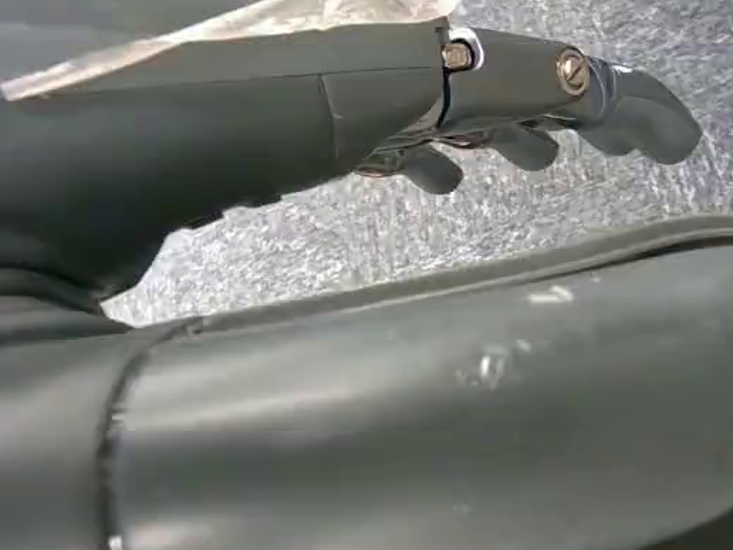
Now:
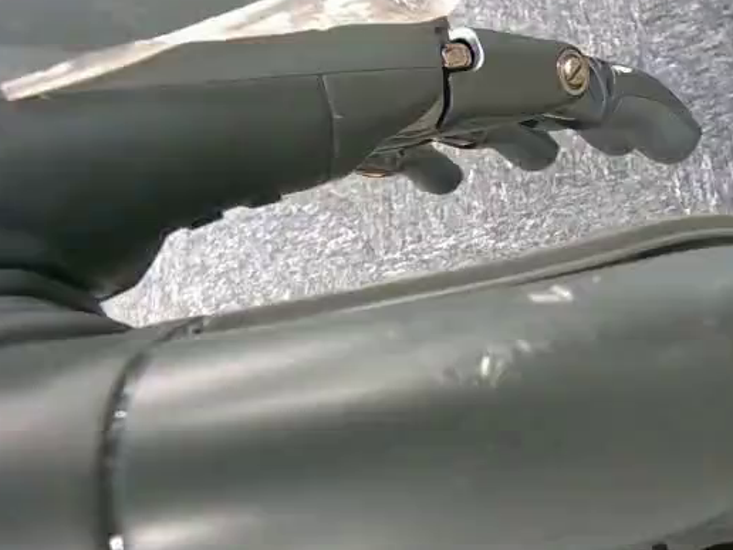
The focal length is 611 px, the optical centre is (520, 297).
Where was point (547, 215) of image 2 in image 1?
[530, 225]
